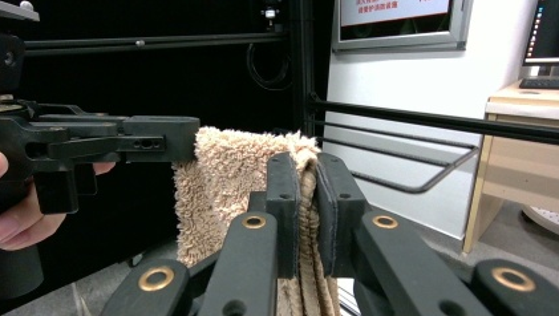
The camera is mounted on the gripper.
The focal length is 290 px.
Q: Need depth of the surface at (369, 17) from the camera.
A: approx. 133 centimeters
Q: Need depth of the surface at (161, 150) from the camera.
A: approx. 16 centimeters
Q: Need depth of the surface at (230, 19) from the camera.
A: approx. 123 centimeters
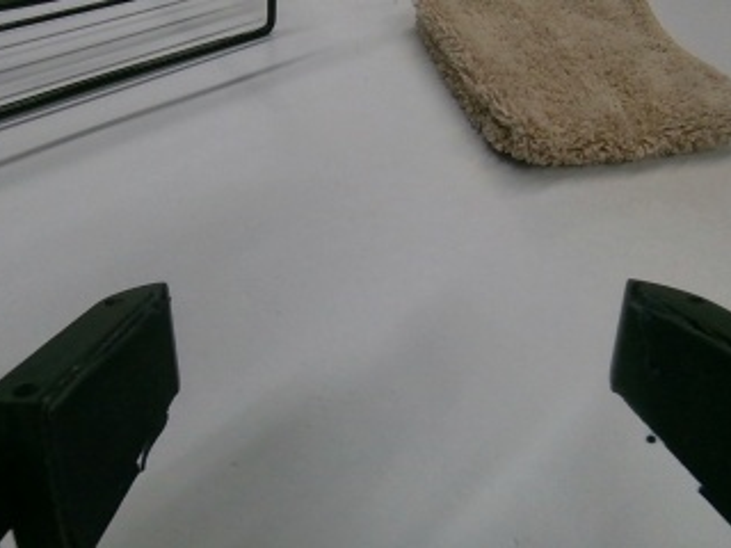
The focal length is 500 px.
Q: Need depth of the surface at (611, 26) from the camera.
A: approx. 26 centimeters
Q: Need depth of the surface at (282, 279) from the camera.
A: approx. 16 centimeters
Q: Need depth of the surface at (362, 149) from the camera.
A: approx. 20 centimeters
